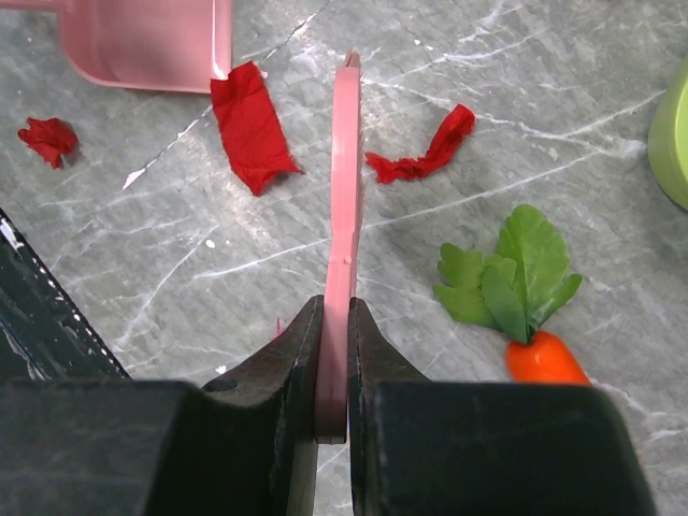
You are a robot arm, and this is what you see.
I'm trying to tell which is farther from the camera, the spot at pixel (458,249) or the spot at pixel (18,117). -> spot at pixel (18,117)
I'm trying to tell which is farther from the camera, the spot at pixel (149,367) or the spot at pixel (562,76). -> spot at pixel (149,367)
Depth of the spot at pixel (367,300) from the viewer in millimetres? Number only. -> 337
